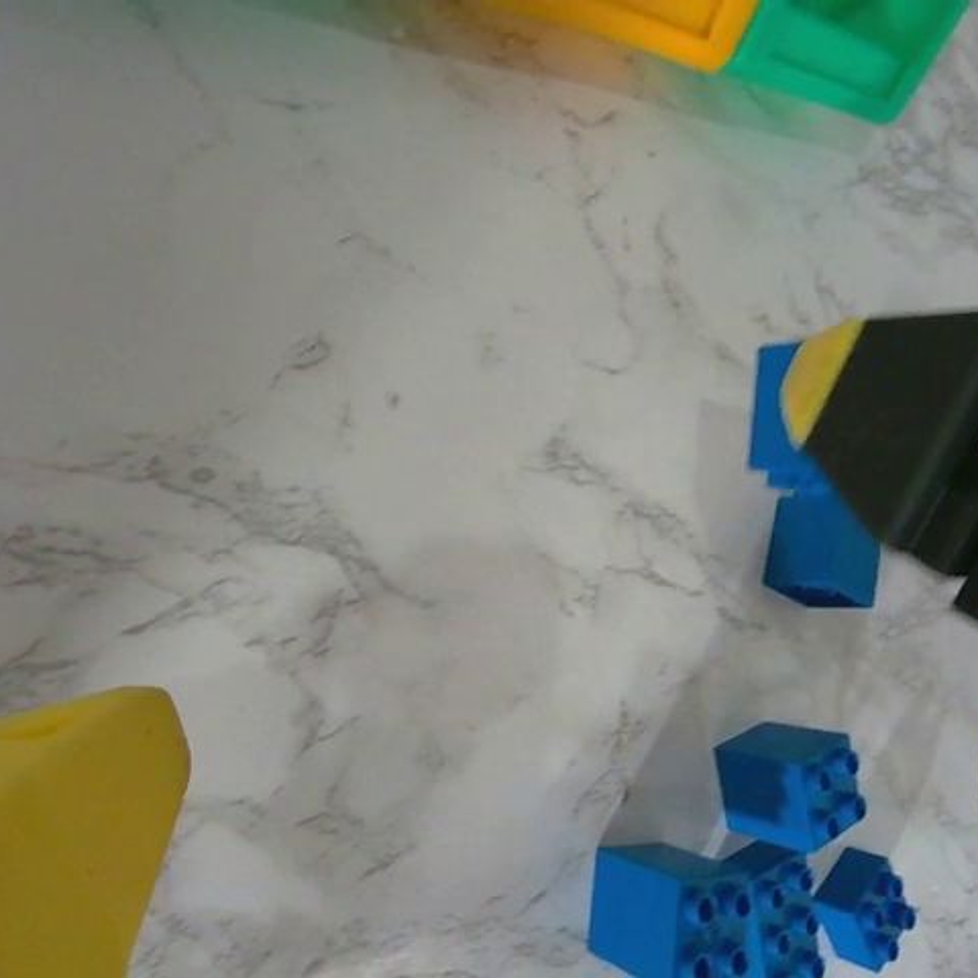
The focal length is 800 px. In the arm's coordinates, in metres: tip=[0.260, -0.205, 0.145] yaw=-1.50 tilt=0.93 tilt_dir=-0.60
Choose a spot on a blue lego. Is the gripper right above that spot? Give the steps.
Blue lego: pixel (789, 785)
Going straight down, the gripper lands at: (241, 667)
Error right in the image ≈ 0.172 m
Error up in the image ≈ -0.043 m
Image right, in the arm's axes = (cos(yaw), sin(yaw)) = (cos(-1.50), sin(-1.50)) = (0.071, -0.997)
Image up, in the arm's axes = (-sin(yaw), cos(yaw)) = (0.997, 0.071)
Move = error right · image right + error up · image up = 0.172 · (0.071, -0.997) + (-0.043) · (0.997, 0.071) = (-0.031, -0.175) m
Target = tip + move = (0.260, -0.205) + (-0.031, -0.175) = (0.229, -0.380) m
Distance to move = √((-0.031)² + (-0.175)²) = 0.178 m
Lined up (within 0.02 m)? 0.178 ≥ 0.02, so no
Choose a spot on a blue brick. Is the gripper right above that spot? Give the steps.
Blue brick: pixel (671, 907)
Going straight down, the gripper lands at: (241, 667)
Error right in the image ≈ 0.113 m
Error up in the image ≈ -0.070 m
Image right, in the arm's axes = (cos(yaw), sin(yaw)) = (cos(-1.50), sin(-1.50)) = (0.071, -0.997)
Image up, in the arm's axes = (-sin(yaw), cos(yaw)) = (0.997, 0.071)
Move = error right · image right + error up · image up = 0.113 · (0.071, -0.997) + (-0.070) · (0.997, 0.071) = (-0.062, -0.118) m
Target = tip + move = (0.260, -0.205) + (-0.062, -0.118) = (0.198, -0.323) m
Distance to move = √((-0.062)² + (-0.118)²) = 0.133 m
Lined up (within 0.02 m)? 0.133 ≥ 0.02, so no
